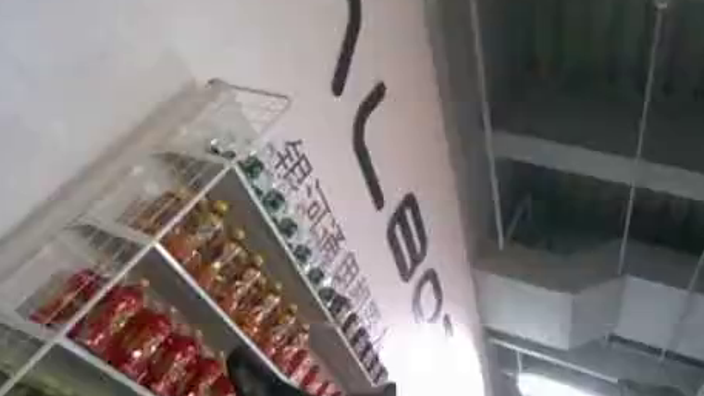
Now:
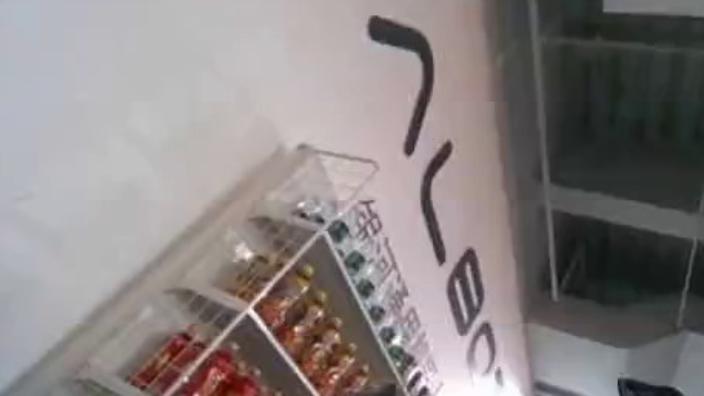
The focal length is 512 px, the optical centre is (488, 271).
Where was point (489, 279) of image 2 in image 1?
[432, 226]
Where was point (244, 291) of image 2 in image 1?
[149, 227]
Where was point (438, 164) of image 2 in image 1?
[370, 106]
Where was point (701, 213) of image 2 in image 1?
[638, 158]
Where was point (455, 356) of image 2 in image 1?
[398, 302]
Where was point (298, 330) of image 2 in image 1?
[214, 267]
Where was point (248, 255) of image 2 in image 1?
[156, 190]
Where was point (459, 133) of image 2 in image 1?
[393, 75]
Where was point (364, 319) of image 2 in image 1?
[288, 259]
